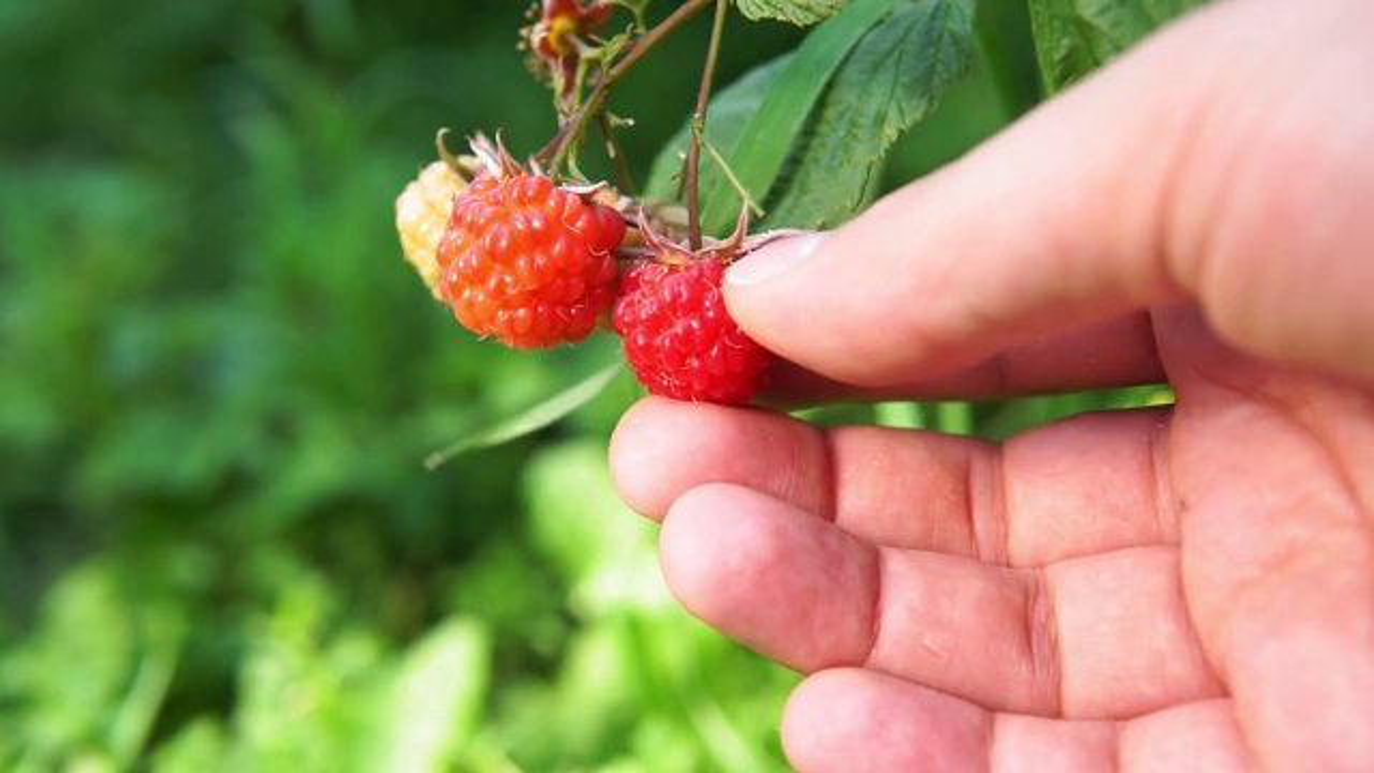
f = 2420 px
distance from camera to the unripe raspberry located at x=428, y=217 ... 0.257 m.
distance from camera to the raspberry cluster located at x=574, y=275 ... 0.239 m.
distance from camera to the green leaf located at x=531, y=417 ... 0.262 m.
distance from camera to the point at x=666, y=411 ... 0.245 m.
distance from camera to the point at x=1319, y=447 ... 0.240 m.
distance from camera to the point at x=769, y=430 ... 0.249 m.
